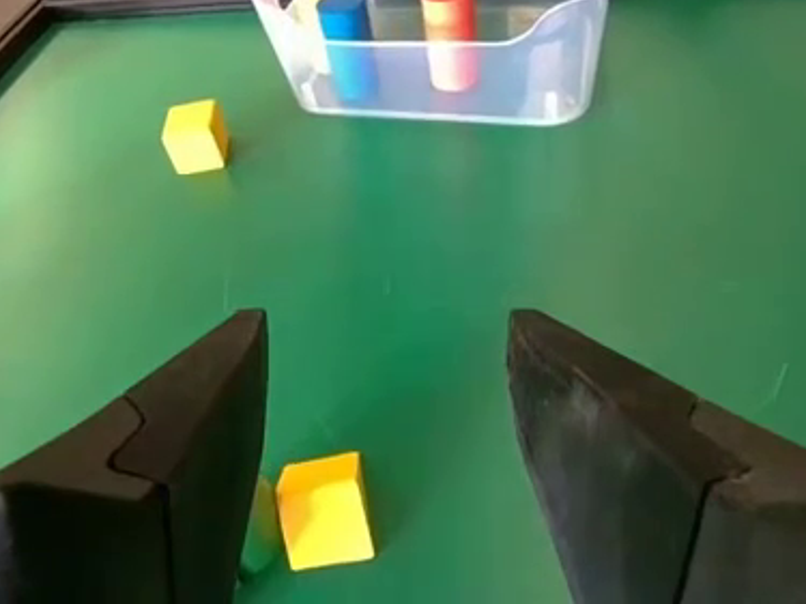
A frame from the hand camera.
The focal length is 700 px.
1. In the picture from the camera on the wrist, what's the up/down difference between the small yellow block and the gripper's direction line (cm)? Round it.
12 down
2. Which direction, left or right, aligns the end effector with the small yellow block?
left
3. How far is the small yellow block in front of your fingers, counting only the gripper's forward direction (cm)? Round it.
10
